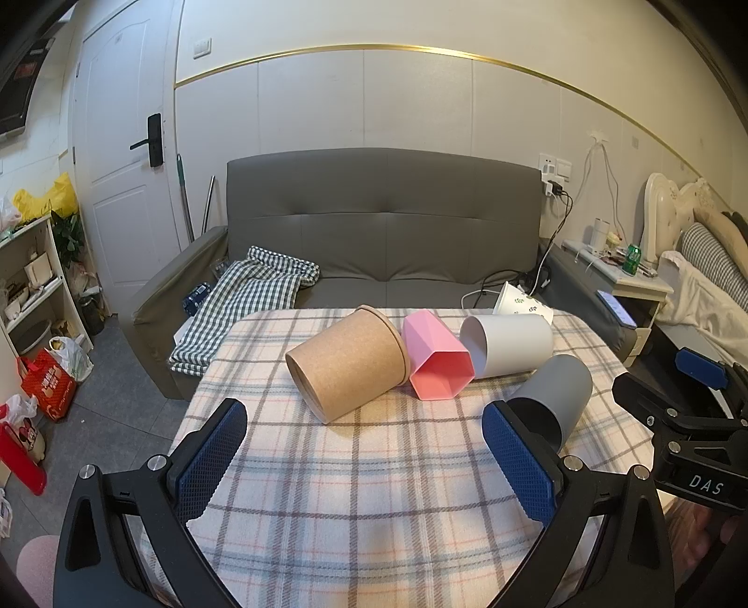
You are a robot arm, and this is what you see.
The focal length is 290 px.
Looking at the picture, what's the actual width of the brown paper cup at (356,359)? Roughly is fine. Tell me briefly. Approximately 0.07 m.
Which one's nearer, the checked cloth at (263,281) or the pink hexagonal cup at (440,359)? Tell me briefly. The closer one is the pink hexagonal cup.
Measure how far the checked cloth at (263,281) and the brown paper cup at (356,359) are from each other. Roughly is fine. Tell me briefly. Estimated: 0.66 m.
